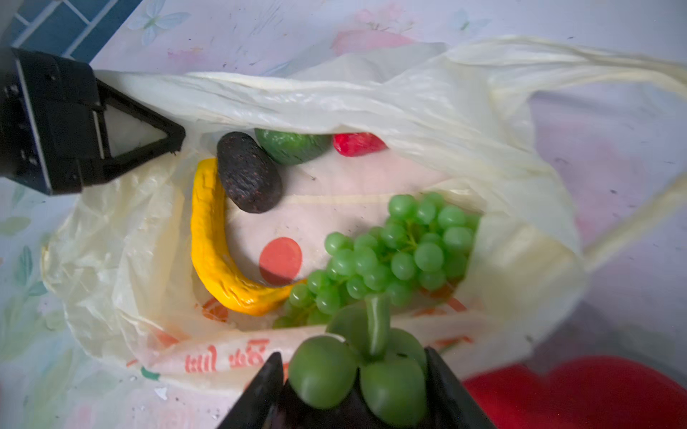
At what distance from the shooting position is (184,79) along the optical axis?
5.60 inches

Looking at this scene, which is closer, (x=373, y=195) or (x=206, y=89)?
(x=206, y=89)

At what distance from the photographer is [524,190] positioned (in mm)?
106

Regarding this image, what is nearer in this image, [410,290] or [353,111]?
[353,111]

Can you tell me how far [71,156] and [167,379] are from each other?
0.137m

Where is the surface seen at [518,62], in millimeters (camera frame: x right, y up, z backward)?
(90, 80, -127)

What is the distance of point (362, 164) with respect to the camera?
9.87 inches

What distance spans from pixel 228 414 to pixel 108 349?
7.76 inches

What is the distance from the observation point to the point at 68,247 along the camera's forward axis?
0.188 m

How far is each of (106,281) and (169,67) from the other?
309 millimetres

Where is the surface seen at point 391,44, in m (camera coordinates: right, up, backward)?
(0.052, 0.209, -0.298)

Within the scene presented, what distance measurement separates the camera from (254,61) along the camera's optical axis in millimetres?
329

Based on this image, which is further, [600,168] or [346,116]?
[600,168]

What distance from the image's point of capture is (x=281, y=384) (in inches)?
3.46

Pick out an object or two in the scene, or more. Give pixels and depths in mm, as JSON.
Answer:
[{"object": "red strawberry", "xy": [357, 144], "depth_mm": 232}, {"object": "yellow banana", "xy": [208, 252], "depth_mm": 214}, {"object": "green round fruit", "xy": [290, 147], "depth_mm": 225}]

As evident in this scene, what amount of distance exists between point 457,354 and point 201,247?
8.36 inches

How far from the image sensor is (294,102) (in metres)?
0.133

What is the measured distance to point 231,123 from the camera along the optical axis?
143 mm
